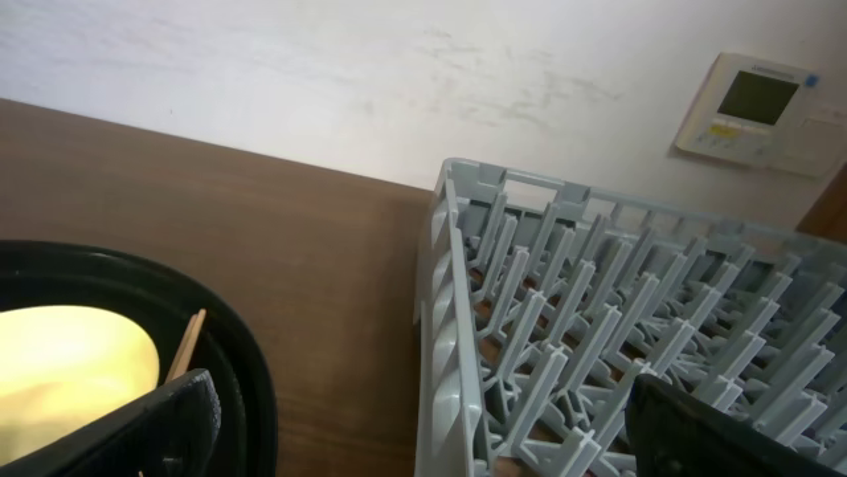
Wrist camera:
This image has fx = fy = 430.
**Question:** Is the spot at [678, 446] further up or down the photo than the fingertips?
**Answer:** In the photo, the spot at [678, 446] appears further down.

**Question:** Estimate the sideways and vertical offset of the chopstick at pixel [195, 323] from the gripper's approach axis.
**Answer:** Go 15.8 cm left and 10.8 cm down.

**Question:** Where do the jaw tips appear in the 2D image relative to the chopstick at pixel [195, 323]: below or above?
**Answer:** The jaw tips appear below the chopstick at pixel [195, 323] in the 2D image.

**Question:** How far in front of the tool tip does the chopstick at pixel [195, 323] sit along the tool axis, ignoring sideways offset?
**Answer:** Close to 17.3 cm.

